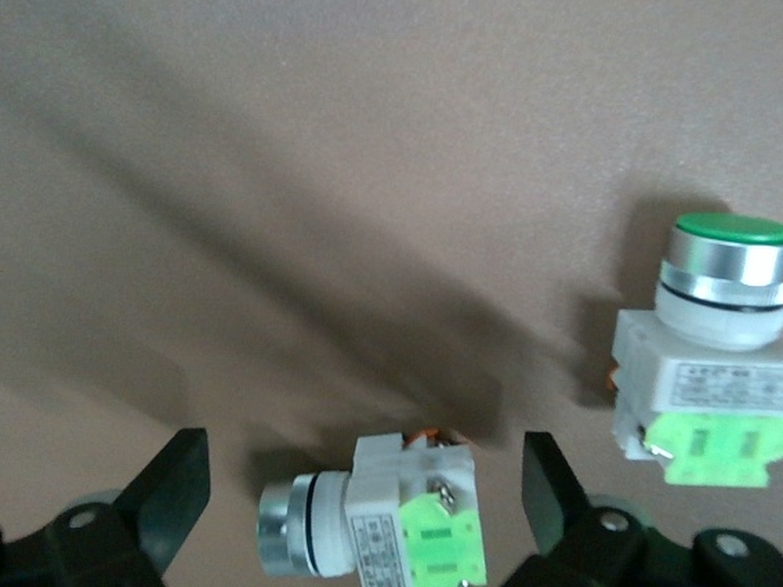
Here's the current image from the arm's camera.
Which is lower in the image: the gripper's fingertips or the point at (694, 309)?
The gripper's fingertips.
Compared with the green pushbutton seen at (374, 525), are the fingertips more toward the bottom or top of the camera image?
Top.
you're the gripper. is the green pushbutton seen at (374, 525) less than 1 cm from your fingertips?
No.
